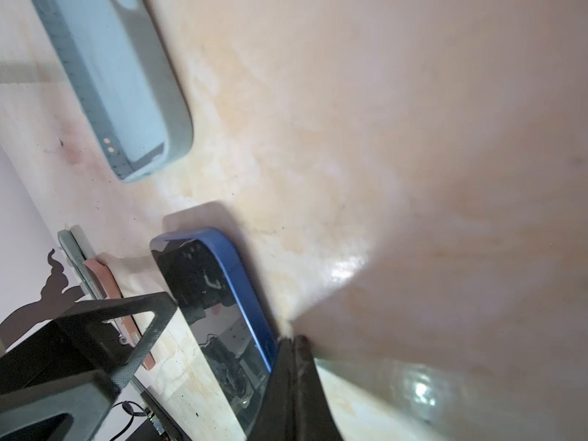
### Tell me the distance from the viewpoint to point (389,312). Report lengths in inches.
2.6 in

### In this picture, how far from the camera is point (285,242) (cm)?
8.2 cm

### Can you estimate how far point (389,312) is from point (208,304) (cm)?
7.8 cm

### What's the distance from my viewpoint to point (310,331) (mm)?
93 mm

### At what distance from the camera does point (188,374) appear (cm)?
23.9 cm

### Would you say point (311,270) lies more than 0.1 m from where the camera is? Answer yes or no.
No

